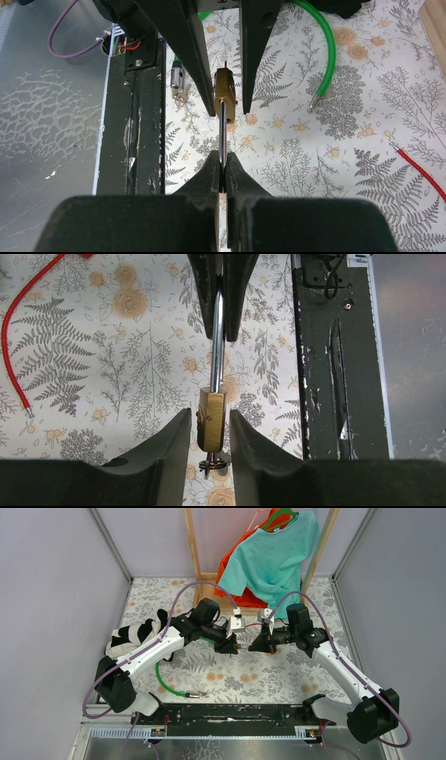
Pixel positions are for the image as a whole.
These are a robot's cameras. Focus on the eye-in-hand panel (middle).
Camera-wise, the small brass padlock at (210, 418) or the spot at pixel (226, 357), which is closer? That's the small brass padlock at (210, 418).
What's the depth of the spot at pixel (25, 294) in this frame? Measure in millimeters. The spot at pixel (25, 294) sits about 320 mm away.
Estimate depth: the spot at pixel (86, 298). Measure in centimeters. I'd estimate 33.1 cm.
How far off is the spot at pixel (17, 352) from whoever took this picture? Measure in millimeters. I'd estimate 308 mm.
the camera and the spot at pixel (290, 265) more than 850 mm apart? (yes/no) No.
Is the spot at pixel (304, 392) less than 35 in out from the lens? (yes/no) Yes.
